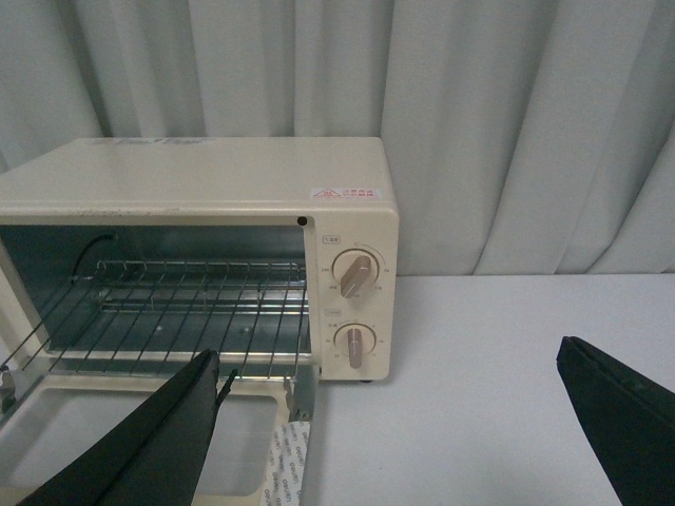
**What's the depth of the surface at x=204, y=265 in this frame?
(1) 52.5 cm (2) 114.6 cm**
1

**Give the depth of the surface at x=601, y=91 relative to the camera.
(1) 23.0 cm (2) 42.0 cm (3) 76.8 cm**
2

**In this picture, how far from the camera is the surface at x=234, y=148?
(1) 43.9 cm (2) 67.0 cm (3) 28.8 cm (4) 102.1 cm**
1

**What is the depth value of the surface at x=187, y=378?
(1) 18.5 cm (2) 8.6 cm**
2

